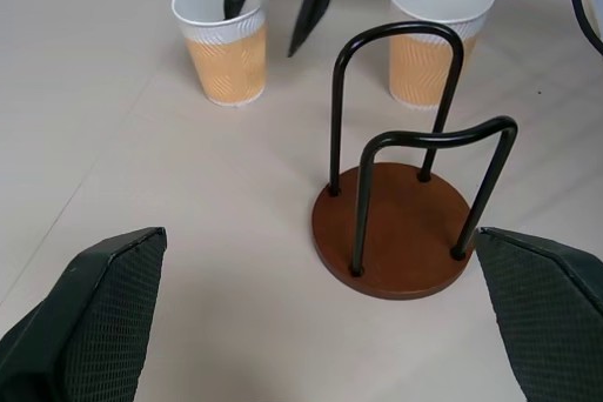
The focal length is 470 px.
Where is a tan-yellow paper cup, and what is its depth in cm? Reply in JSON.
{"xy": [228, 48], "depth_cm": 34.9}
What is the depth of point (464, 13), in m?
0.340
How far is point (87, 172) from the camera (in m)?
0.369
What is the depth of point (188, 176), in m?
0.355
